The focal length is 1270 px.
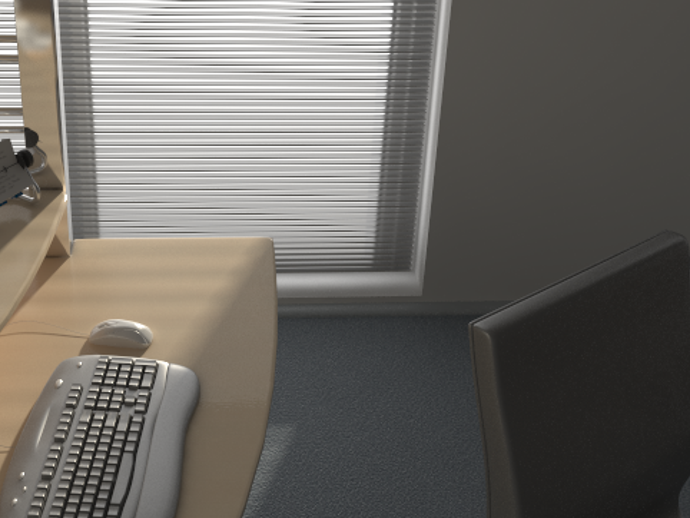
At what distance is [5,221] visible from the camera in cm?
238

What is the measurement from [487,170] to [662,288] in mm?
1486

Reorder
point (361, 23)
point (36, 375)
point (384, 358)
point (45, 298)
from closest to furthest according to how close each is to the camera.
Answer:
point (36, 375) < point (45, 298) < point (361, 23) < point (384, 358)

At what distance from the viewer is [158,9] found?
3.30 m

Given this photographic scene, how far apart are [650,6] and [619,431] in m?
1.63

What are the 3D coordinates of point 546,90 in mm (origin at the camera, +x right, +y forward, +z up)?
(549, 3460, 459)

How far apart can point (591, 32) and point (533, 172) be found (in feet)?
1.43

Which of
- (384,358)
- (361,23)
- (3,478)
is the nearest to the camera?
(3,478)

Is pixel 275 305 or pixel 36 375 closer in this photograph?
pixel 36 375

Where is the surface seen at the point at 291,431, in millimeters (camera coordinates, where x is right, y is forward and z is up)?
(-139, 3289, -445)

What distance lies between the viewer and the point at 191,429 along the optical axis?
2139mm

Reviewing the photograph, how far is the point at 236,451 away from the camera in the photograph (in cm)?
210

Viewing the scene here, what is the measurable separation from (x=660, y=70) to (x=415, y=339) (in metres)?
1.02

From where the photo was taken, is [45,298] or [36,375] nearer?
[36,375]

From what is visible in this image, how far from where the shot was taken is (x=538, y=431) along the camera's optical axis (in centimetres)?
197

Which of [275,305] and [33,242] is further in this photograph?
[275,305]

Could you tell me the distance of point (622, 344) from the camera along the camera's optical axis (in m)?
2.07

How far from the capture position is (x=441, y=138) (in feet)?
11.5

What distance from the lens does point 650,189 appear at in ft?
12.0

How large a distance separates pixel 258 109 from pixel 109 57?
425 mm

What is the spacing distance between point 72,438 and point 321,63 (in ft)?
5.31

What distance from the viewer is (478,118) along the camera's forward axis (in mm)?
3480

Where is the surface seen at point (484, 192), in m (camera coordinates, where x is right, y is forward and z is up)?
(0.40, 3.61, 0.19)
